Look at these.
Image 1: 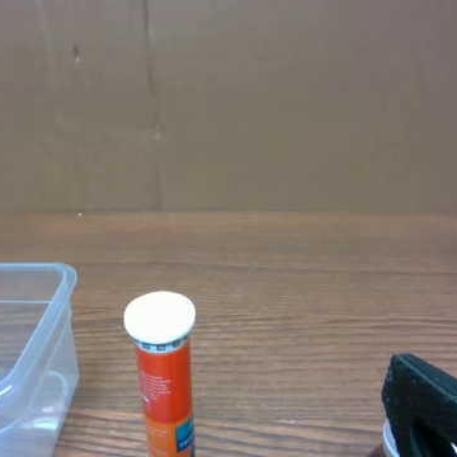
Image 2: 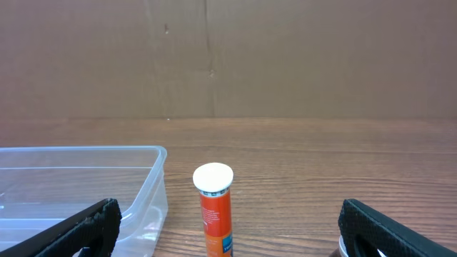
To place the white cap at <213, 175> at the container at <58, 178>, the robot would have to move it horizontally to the left in the image.
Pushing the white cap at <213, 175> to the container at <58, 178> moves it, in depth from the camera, farther
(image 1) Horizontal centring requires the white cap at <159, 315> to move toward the right.
